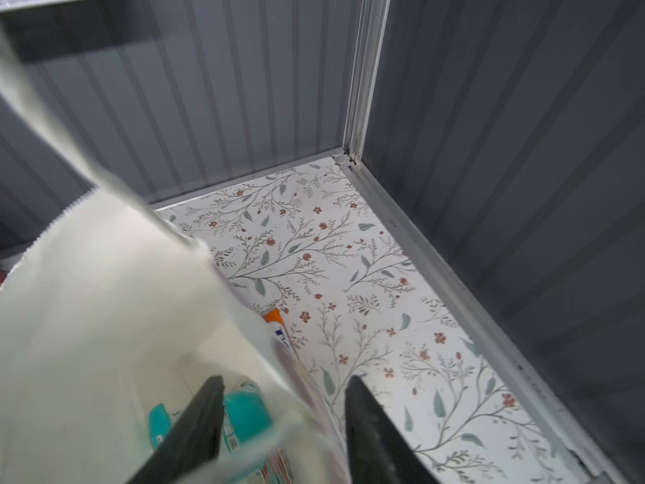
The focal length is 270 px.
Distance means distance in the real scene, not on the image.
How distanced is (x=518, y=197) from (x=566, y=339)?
18.1cm

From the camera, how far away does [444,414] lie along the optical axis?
373 mm

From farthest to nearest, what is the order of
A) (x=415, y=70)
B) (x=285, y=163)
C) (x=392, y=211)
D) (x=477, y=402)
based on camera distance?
(x=285, y=163), (x=392, y=211), (x=415, y=70), (x=477, y=402)

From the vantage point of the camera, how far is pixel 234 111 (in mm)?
512

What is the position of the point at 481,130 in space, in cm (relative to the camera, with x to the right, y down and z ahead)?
(21.4, -14.5, 40.6)

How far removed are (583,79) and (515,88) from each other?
0.062 m

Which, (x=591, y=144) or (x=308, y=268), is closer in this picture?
(x=591, y=144)

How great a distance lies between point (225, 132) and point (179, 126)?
9.0cm

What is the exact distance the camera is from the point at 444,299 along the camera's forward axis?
18.63 inches

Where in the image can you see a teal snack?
[246, 408]

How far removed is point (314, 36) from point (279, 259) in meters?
0.385

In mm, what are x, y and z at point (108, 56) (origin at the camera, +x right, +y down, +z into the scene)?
(-322, -262, 361)

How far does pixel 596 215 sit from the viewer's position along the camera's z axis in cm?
32.5

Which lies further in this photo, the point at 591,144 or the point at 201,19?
the point at 201,19

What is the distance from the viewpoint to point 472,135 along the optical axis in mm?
419

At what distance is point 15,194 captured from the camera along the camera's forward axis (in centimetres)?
41.9

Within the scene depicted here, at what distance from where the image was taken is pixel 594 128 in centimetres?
30.3

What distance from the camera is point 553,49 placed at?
309 mm
